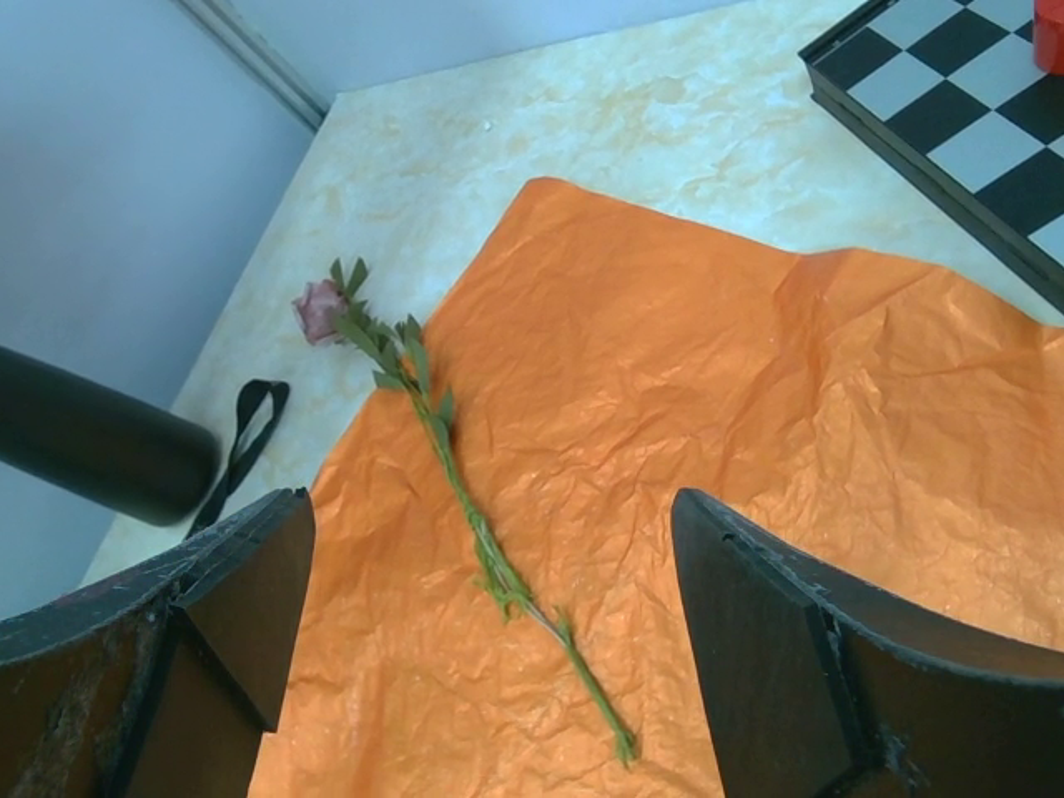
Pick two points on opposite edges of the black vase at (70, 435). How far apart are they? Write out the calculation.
Actual size ≈ 8.5 cm
Edge pixels: (51, 482), (93, 382)
Size in pixels = √((93 − 51)² + (482 − 382)²) = 108 px
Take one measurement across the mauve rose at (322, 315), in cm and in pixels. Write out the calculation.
Actual size ≈ 5.3 cm
Edge pixels: (315, 283), (328, 343)
Size in pixels = √((328 − 315)² + (343 − 283)²) = 61 px
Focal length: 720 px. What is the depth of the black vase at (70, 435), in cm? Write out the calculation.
Distance = focal length × actual size / size in pixels = 720 × 8.5 / 108 = 56.7 cm
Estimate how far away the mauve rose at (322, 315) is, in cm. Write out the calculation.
Distance = focal length × actual size / size in pixels = 720 × 5.3 / 61 = 62.6 cm
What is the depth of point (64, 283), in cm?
71.0
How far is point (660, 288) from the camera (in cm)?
46.8
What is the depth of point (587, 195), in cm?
54.3
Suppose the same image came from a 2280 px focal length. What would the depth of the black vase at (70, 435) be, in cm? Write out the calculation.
Distance = focal length × actual size / size in pixels = 2280 × 8.5 / 108 = 179.4 cm
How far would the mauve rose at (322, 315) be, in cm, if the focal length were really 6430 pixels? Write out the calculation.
Distance = focal length × actual size / size in pixels = 6430 × 5.3 / 61 = 558.7 cm
